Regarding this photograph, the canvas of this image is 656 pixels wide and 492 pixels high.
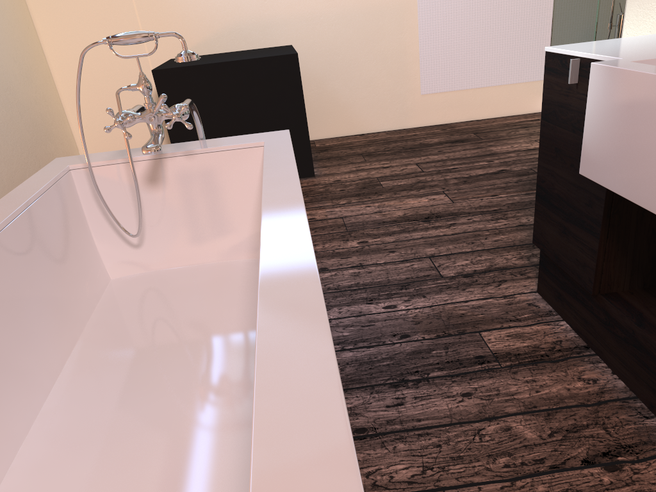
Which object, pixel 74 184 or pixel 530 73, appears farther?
pixel 530 73

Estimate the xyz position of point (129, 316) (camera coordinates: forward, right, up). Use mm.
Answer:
(1629, -569, -136)

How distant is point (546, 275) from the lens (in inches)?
78.5

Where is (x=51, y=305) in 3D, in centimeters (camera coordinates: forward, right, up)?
(148, -72, -10)

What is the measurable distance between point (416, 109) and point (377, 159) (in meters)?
1.00

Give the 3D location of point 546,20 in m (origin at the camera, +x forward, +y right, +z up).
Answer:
(4.53, 1.75, 1.98)

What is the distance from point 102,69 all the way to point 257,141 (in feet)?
10.3

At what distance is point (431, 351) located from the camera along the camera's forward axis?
183 centimetres

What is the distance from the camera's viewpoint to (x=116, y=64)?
4359 millimetres

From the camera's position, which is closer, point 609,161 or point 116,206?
point 609,161

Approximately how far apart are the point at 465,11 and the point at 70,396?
4235 mm

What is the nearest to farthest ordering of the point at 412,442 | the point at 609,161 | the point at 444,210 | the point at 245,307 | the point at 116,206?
the point at 609,161
the point at 412,442
the point at 245,307
the point at 116,206
the point at 444,210

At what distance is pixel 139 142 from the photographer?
4.64 m

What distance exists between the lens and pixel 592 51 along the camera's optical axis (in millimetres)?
1493

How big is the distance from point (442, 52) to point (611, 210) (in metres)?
3.44

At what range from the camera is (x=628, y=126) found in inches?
47.8

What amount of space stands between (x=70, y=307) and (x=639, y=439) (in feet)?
5.02

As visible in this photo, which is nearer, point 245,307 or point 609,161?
point 609,161

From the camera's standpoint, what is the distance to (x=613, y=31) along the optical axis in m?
3.74

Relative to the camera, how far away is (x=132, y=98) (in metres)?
4.48

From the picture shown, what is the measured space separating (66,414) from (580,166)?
1360 millimetres

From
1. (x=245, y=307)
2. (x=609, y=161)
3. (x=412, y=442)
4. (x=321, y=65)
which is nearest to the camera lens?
(x=609, y=161)

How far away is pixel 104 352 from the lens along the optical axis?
1469 mm
